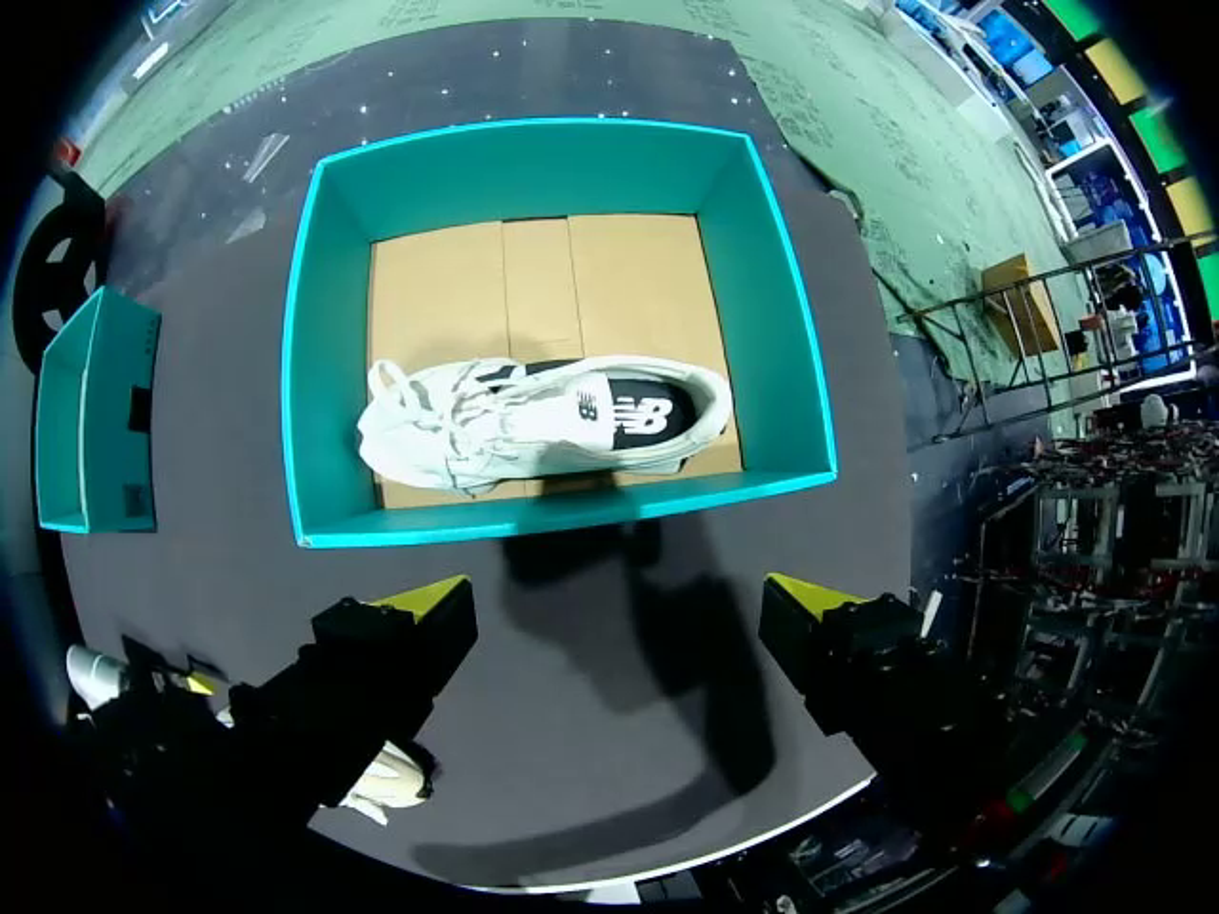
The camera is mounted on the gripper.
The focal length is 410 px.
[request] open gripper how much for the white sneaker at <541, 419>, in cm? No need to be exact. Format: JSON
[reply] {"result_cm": 7}
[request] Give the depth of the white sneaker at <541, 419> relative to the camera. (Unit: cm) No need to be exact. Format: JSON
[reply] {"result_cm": 26}
